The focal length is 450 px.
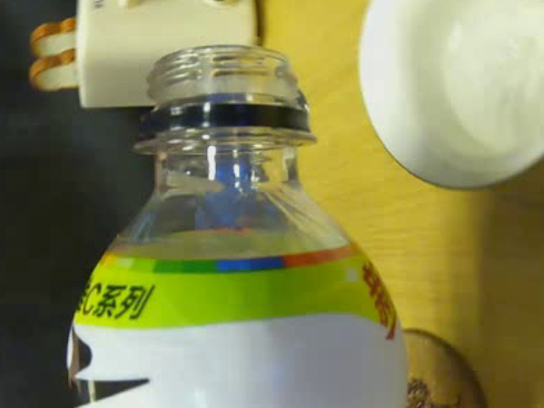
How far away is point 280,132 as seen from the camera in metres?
0.09

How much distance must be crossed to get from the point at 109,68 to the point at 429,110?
10.39 inches

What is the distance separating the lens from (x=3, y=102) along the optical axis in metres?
0.53

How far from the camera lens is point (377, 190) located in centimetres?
24.1

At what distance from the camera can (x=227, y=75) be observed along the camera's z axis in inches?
3.40

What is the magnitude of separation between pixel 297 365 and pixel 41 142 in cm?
58.4

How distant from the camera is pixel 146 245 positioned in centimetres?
7.8

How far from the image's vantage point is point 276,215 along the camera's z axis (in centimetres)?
8.3

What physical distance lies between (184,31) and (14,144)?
338mm

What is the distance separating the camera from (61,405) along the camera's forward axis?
47.7cm

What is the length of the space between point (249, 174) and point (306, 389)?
0.05 metres

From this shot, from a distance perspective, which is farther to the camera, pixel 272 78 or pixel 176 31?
pixel 176 31

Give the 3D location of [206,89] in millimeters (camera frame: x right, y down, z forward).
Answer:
(-13, -26, 86)

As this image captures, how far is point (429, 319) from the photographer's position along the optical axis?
0.659 ft

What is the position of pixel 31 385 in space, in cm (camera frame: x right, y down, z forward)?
(-31.1, 25.1, 46.5)

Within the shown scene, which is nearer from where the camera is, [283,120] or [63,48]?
[283,120]

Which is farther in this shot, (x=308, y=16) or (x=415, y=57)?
(x=308, y=16)
